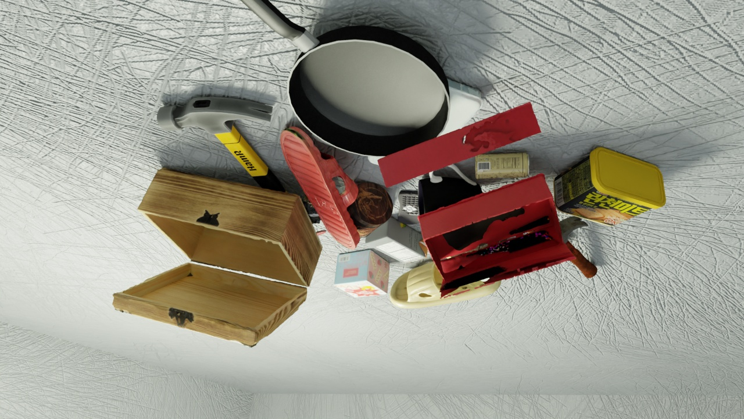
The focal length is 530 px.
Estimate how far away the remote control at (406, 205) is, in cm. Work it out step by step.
Opposite edges: (408, 190), (408, 225)
True span across the view ≈ 6.6 cm
Span in pixels = 225 - 190 = 35 px
Depth = focal length × true span / span in pixels = 530 × 6.6 / 35 = 99.9 cm
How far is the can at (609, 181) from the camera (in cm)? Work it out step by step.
Opposite edges: (562, 173), (663, 205)
True span across the view ≈ 16.7 cm
Span in pixels = √((663 - 562)² + (205 - 173)²) = 106 px
Depth = focal length × true span / span in pixels = 530 × 16.7 / 106 = 83.5 cm
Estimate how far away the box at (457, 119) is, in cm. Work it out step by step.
Opposite edges: (375, 164), (462, 83)
True span across the view ≈ 16.8 cm
Span in pixels = √((462 - 375)² + (164 - 83)²) = 119 px
Depth = focal length × true span / span in pixels = 530 × 16.8 / 119 = 74.8 cm
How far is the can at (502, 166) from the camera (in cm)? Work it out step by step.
Opposite edges: (475, 167), (529, 165)
True span across the view ≈ 8.4 cm
Span in pixels = √((529 - 475)² + (167 - 165)²) = 54 px
Depth = focal length × true span / span in pixels = 530 × 8.4 / 54 = 82.4 cm
